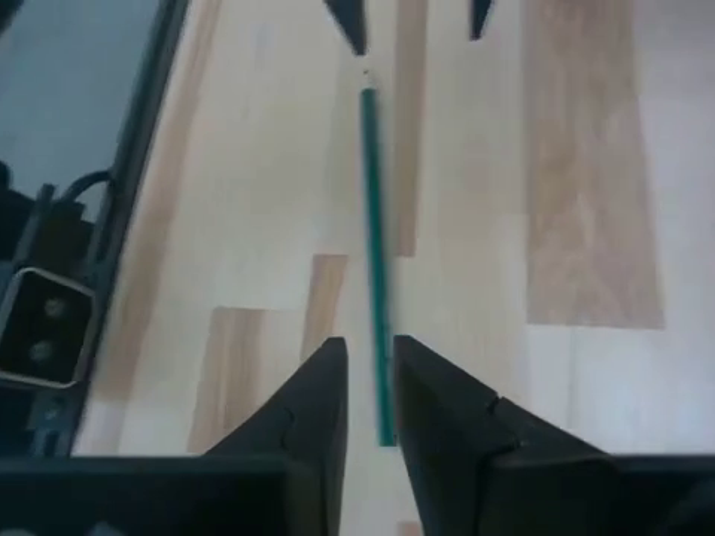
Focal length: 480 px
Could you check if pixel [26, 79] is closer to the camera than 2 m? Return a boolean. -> true
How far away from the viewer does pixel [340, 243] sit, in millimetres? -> Estimated at 219 mm.
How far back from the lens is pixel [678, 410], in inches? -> The depth is 6.8 in.
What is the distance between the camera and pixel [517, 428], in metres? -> That's 0.068 m.
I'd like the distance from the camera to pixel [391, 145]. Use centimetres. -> 23.0 cm.
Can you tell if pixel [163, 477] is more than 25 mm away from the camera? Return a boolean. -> true
